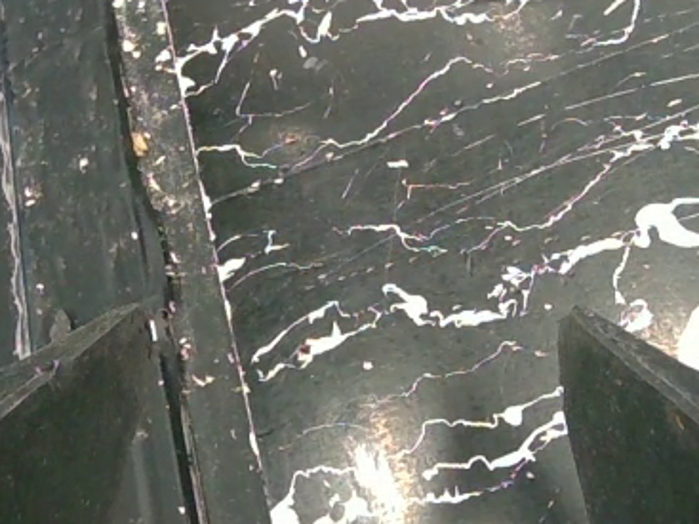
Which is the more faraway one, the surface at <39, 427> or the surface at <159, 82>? The surface at <159, 82> is the more distant one.
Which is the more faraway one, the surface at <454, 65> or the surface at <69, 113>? The surface at <69, 113> is the more distant one.
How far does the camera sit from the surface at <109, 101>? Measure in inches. Looks like 15 in.
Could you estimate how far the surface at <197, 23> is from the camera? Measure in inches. Estimated at 15 in.
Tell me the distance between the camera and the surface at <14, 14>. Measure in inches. The surface at <14, 14> sits about 16 in away.
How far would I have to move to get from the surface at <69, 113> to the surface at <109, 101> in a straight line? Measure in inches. Just about 1 in.
